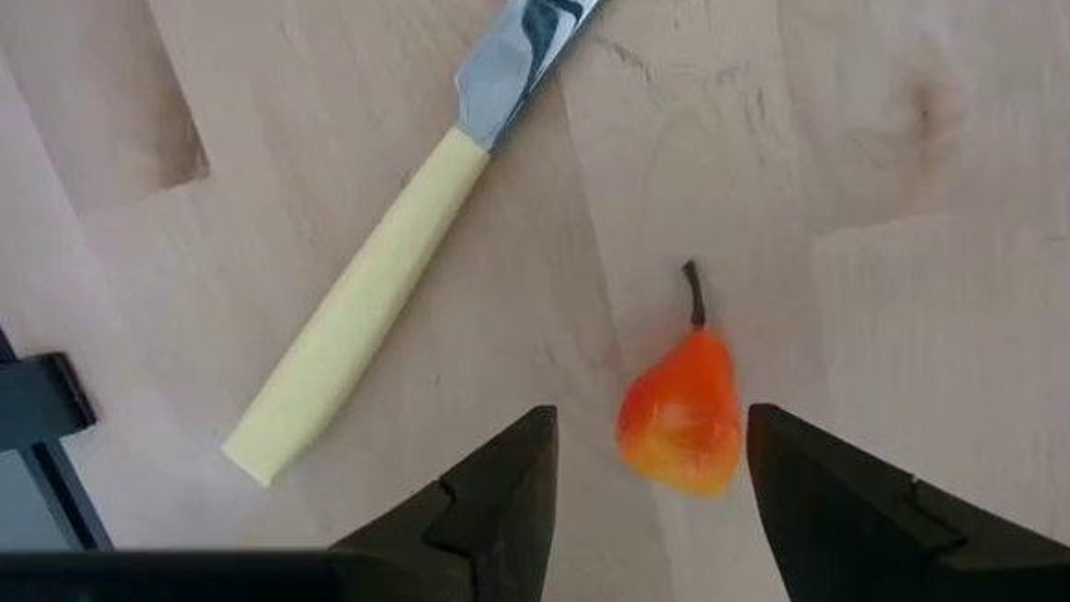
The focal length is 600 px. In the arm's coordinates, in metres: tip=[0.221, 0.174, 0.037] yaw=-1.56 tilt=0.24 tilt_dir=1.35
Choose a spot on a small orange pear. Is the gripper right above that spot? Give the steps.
Small orange pear: at (677, 414)
Where the gripper would land: (663, 385)
Gap right in the picture ≈ 0.003 m
Gap up in the picture ≈ -0.004 m
Picture right, in the arm's axes = (cos(yaw), sin(yaw)) = (cos(-1.56), sin(-1.56)) = (0.011, -1.000)
Picture up, in the arm's axes = (-sin(yaw), cos(yaw)) = (1.000, 0.011)
Move = gap right × picture right + gap up × picture up = 0.003 × (0.011, -1.000) + (-0.004) × (1.000, 0.011) = (-0.004, -0.003) m
Target = tip + move = (0.221, 0.174) + (-0.004, -0.003) = (0.217, 0.171) m
Distance to move = √((-0.004)² + (-0.003)²) = 0.005 m
Lined up (within 0.02 m)? 0.005 < 0.02, so yes
